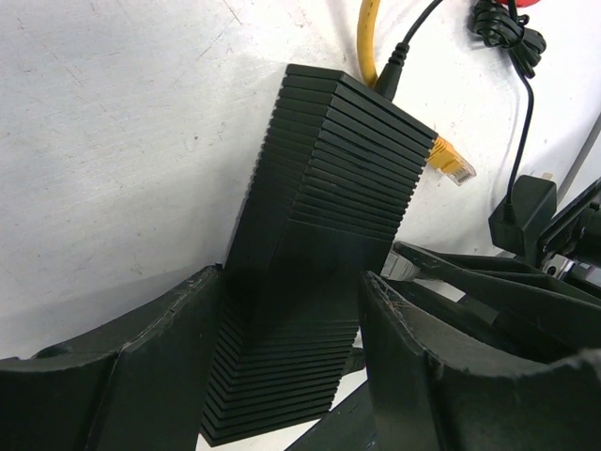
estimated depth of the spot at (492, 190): 28.4 centimetres
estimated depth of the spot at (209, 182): 14.1 centimetres
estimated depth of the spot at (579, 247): 41.8 centimetres
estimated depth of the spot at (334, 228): 15.0 centimetres
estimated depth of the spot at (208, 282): 12.8 centimetres
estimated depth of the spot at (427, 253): 21.3 centimetres
